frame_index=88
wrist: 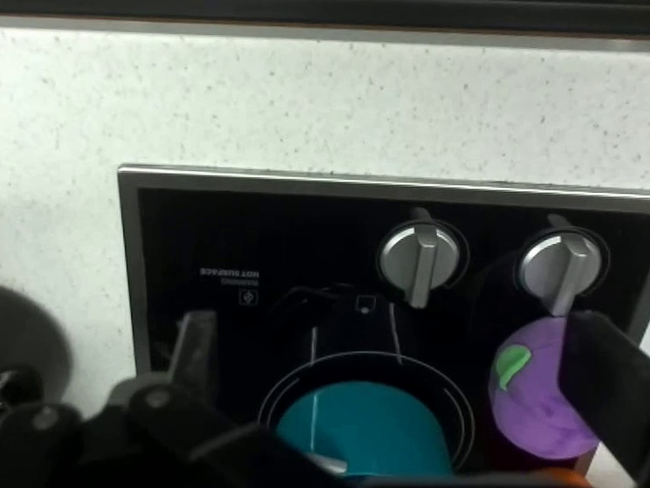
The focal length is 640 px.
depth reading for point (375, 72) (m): 0.32
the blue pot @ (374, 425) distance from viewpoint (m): 0.36
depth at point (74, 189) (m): 0.34
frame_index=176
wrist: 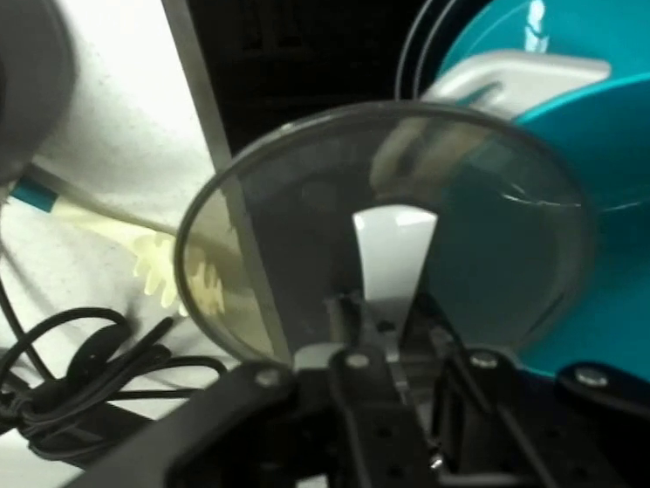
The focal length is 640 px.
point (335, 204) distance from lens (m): 0.16
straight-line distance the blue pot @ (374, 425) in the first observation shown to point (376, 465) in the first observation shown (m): 0.03
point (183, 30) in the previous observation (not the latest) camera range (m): 0.31
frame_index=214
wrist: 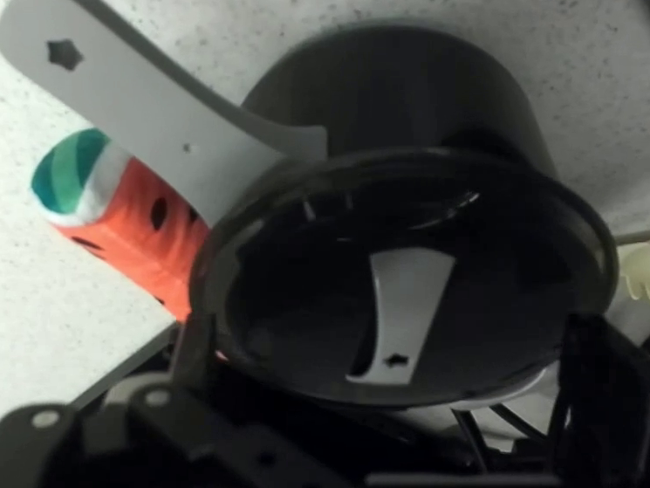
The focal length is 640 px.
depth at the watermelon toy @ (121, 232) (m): 0.19
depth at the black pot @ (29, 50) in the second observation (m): 0.22
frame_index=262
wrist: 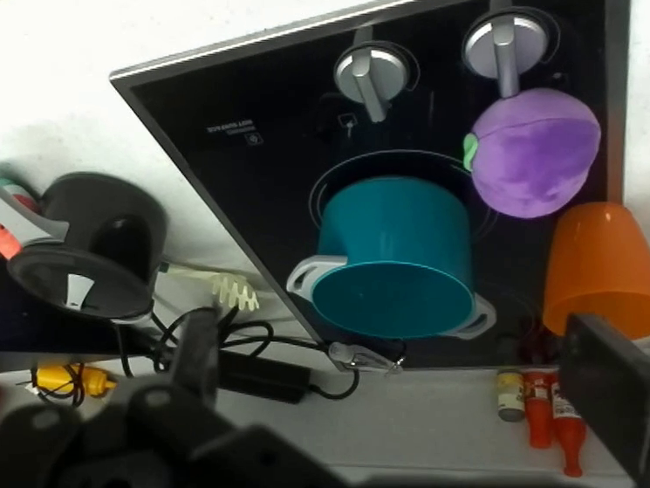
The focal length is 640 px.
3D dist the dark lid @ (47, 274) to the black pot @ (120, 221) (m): 0.07
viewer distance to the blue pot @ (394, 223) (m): 0.43
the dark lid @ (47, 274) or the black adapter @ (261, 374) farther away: black adapter
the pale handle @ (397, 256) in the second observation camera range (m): 0.17
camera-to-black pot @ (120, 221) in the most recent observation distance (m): 0.49
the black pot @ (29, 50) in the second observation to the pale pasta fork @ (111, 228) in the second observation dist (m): 0.11
